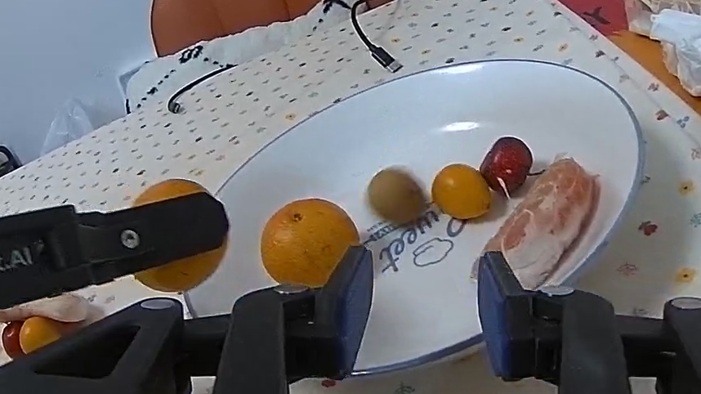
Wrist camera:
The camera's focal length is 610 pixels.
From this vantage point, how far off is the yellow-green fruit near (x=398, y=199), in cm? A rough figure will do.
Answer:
28 centimetres from the camera.
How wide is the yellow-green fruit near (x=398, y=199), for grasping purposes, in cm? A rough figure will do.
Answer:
3 centimetres or so.
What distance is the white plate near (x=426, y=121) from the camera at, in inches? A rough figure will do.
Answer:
Depth: 13 inches.
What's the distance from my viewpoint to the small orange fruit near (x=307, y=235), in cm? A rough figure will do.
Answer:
Around 25 centimetres.
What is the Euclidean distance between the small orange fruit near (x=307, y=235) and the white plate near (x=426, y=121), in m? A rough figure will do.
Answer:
Straight line: 0.11 metres.
